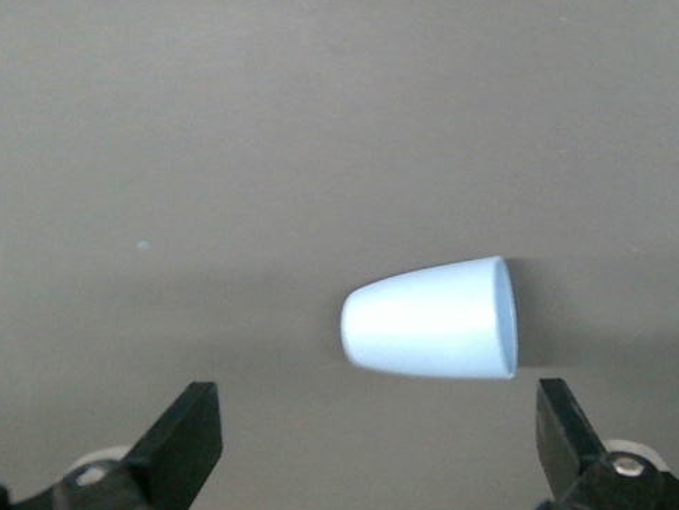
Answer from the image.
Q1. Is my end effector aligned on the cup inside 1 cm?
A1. nope

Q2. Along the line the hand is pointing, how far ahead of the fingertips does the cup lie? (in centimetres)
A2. 16.8 cm in the pointing direction.

